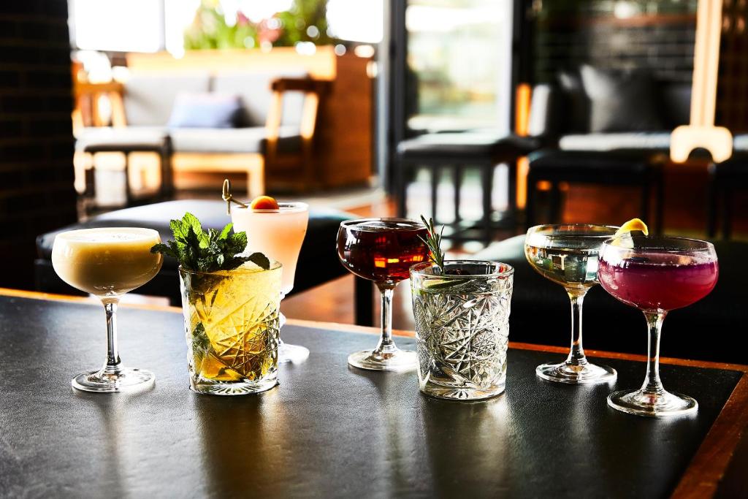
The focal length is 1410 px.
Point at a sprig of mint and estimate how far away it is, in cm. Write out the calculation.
Location: (207, 247)
Endpoints: (150, 248), (269, 260)
Size in the image = √((269 − 150)² + (260 − 248)²) = 120 px
Actual size ≈ 10.7 cm
Depth = focal length × actual size ÷ size in the image = 1410 × 10.7 ÷ 120 = 125.7 cm
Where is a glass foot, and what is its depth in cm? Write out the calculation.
Location: (652, 403)
Endpoints: (608, 400), (697, 406)
Size in the image = √((697 − 608)² + (406 − 400)²) = 89 px
Actual size ≈ 7.9 cm
Depth = focal length × actual size ÷ size in the image = 1410 × 7.9 ÷ 89 = 125.2 cm
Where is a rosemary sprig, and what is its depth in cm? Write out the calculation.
Location: (434, 243)
Endpoints: (422, 215), (440, 272)
Size in the image = √((440 − 422)² + (272 − 215)²) = 60 px
Actual size ≈ 5.6 cm
Depth = focal length × actual size ÷ size in the image = 1410 × 5.6 ÷ 60 = 131.6 cm
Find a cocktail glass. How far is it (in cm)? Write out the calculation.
Location: (656, 297)
Endpoints: (651, 415), (659, 237)
Size in the image = √((659 − 651)² + (415 − 237)²) = 178 px
Actual size ≈ 15.5 cm
Depth = focal length × actual size ÷ size in the image = 1410 × 15.5 ÷ 178 = 122.8 cm
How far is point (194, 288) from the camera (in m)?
1.261
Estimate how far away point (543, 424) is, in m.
1.202
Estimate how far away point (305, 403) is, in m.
1.259
